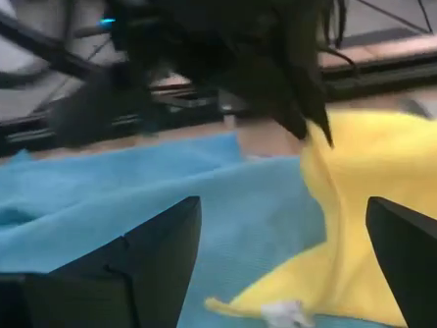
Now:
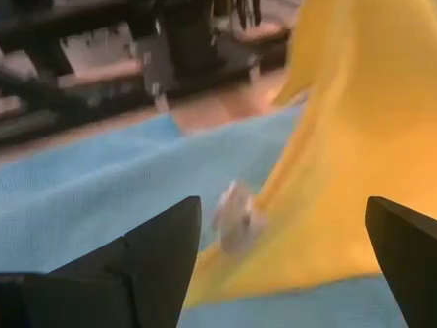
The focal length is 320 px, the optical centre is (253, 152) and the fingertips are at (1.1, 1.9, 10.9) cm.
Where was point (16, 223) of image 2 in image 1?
[102, 214]
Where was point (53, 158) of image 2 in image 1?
[133, 157]
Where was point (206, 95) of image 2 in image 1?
[271, 119]
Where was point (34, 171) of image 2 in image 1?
[119, 166]
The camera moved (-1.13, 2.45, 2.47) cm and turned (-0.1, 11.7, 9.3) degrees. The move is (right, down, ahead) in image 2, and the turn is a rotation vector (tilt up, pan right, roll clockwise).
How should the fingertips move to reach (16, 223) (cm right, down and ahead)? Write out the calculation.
In image 1: (102, 214)
Lens distortion: small
Corrected for the turn = (102, 214) rotated by (0.1, -11.7, -9.3) degrees = (27, 254)
Parallax in y = 254 - 223 = 31 px
Pixels from centre = 254 - 152 = 102 px
Depth = (focal length · move down - pixels from centre · move ahead) / parallax = (320 · 2.45 - 102 · 2.47) / 31 = (784 - 251.94) / 31 = 532.06 / 31 = 17.2 cm
Right of the camera ≈ -13.0 cm
Down from the camera ≈ 3.8 cm
From the fingertips = (right, down, depth) - fingertips = (-13.0, 3.8, 17.2) - (1.1, 1.9, 10.9) = (-14.1, 1.9, 6.3) cm
If I closed now, would that point be between the fingertips? no
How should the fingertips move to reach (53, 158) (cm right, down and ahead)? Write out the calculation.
In image 1: (133, 157)
Lens distortion: small
Corrected for the turn = (133, 157) rotated by (0.1, -11.7, -9.3) degrees = (54, 184)
Parallax in y = 184 - 158 = 26 px
Pixels from centre = 184 - 152 = 32 px
Depth = (focal length · move down - pixels from centre · move ahead) / parallax = (320 · 2.45 - 32 · 2.47) / 26 = (784 - 79.04) / 26 = 704.96 / 26 = 27.1 cm
Right of the camera ≈ -17.2 cm
Down from the camera ≈ 0.5 cm
From the fingertips = (right, down, depth) - fingertips = (-17.2, 0.5, 27.1) - (1.1, 1.9, 10.9) = (-18.3, -1.4, 16.2) cm
If I closed now, would that point be between the fingertips? no
